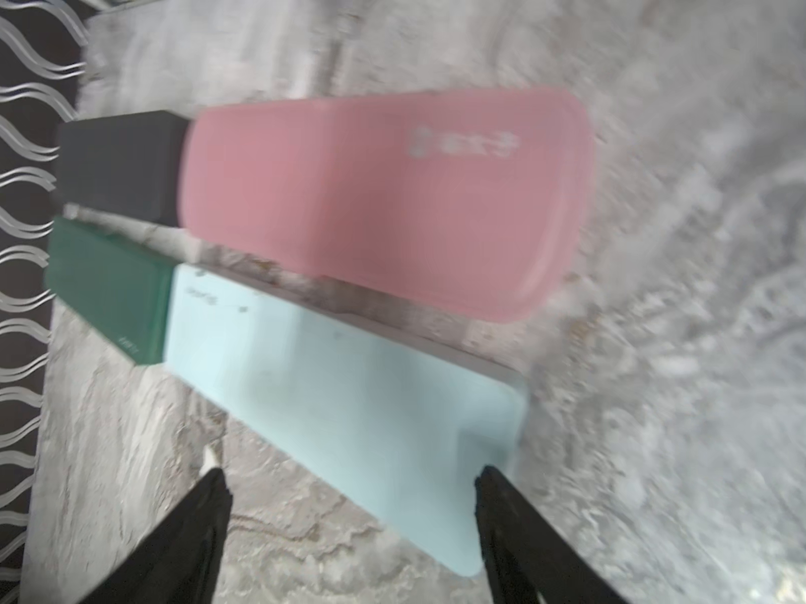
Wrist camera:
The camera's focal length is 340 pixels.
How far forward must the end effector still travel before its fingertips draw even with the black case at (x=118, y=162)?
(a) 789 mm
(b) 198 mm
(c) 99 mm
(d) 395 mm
(b) 198 mm

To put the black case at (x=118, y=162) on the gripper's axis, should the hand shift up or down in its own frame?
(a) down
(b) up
(b) up

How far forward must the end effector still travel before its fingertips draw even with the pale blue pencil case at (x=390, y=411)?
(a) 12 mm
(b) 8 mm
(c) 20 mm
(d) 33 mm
(d) 33 mm

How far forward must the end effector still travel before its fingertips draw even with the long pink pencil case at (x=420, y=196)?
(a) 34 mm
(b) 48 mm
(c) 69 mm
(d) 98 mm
(c) 69 mm

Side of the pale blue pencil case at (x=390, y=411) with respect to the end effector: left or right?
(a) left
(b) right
(b) right

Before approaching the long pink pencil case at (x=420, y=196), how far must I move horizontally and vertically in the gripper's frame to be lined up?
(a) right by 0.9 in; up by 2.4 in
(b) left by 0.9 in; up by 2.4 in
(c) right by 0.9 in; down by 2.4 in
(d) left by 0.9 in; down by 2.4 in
(a) right by 0.9 in; up by 2.4 in

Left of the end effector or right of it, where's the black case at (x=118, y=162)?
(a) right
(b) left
(b) left

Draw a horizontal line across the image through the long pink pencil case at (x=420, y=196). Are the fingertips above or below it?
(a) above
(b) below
(b) below

